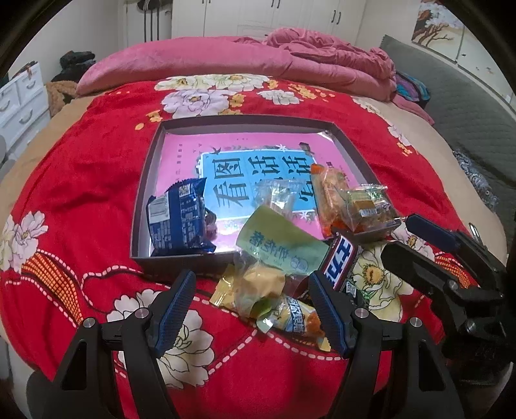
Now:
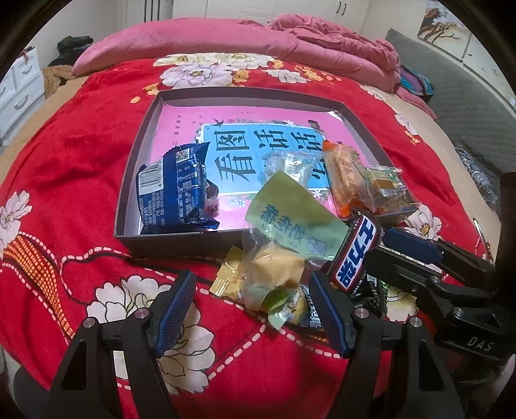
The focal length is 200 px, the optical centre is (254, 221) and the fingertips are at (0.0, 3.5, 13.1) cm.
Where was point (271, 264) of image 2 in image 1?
[256, 280]
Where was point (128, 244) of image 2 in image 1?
[141, 263]
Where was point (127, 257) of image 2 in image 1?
[140, 274]
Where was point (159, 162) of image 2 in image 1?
[165, 195]
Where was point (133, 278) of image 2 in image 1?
[147, 291]
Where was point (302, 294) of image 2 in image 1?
[286, 304]
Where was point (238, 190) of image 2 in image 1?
[233, 215]
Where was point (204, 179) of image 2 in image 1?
[203, 210]
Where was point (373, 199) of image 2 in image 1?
[352, 219]
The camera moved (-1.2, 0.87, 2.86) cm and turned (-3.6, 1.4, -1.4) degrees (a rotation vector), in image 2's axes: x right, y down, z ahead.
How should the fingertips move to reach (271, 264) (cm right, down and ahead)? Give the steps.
Match in image 1: (256, 280)
Lens distortion: small
Corrected for the turn = (256, 280) rotated by (3.6, -1.4, 1.4) degrees = (250, 267)
Disparity in x = 250 − 271 = -21 px
Pixels from centre = 250 − 254 = -4 px
Depth = (focal length × move right − pixels from centre × move ahead) / disparity = (200 × (-1.2) − (-4) × 2.86) / (-21) = (-240 − (-11.44)) / (-21) = -228.56 / (-21) = 10.9 cm
Right of the camera = (x − centre x) × depth / focal length = (271 − 254) × 10.9 / 200 = 0.9 cm
Down from the camera = (y − centre y) × depth / focal length = (264 − 221) × 10.9 / 200 = 2.3 cm
From the fingertips = (right, down, depth) − fingertips = (0.9, 2.3, 10.9) − (0.0, 3.5, 13.1) = (0.9, -1.2, -2.2) cm
Between the fingers? maybe
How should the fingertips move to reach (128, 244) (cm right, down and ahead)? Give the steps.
Match in image 1: (141, 263)
Lens distortion: too large to triangulate
Estimated depth ≈ 12.1 cm
Right of the camera ≈ -9.0 cm
Down from the camera ≈ 1.6 cm
From the fingertips = (right, down, depth) − fingertips = (-9.0, 1.6, 12.1) − (0.0, 3.5, 13.1) = (-9.0, -1.9, -1.0) cm
Between the fingers? no
